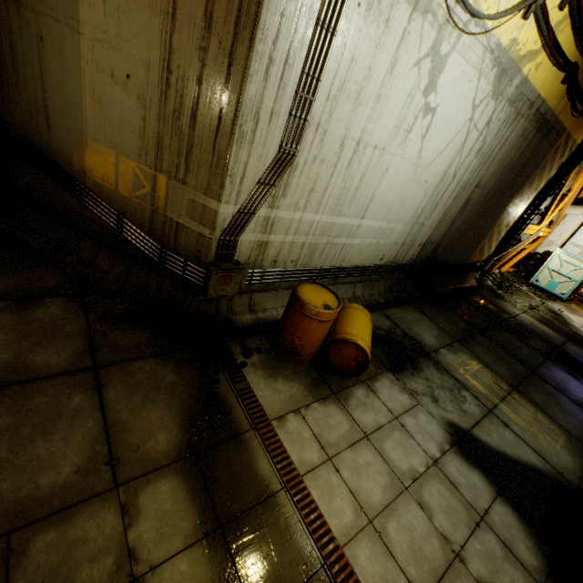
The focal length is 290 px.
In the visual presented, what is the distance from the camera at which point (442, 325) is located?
7.85 m

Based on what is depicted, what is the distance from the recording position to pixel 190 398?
3.76 metres

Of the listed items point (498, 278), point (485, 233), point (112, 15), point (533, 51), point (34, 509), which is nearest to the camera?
point (34, 509)

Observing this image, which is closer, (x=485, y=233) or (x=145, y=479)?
(x=145, y=479)

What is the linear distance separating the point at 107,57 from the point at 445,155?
5.95m

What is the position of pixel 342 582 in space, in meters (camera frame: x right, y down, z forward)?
(0.49, 2.76, 2.76)

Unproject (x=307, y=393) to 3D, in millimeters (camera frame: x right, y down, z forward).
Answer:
(244, 1566, 4453)

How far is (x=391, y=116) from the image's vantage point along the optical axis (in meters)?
4.59

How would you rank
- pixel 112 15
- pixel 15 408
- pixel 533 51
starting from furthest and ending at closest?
pixel 533 51 > pixel 112 15 > pixel 15 408

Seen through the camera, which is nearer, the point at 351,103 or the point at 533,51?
the point at 351,103

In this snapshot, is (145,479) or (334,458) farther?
(334,458)

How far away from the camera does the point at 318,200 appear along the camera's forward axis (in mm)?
4859

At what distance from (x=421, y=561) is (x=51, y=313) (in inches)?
217

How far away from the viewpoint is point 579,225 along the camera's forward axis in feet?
46.0

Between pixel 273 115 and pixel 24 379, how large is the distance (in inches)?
166

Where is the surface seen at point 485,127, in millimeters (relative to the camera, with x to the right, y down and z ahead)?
(4087, -3455, 6125)

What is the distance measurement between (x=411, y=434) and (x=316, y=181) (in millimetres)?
4187

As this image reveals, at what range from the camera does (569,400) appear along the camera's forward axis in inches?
272

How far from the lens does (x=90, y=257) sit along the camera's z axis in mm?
5105

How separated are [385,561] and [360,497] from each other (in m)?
0.58

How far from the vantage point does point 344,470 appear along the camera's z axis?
3.67m

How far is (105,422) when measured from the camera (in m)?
3.21

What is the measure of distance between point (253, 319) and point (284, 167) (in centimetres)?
268
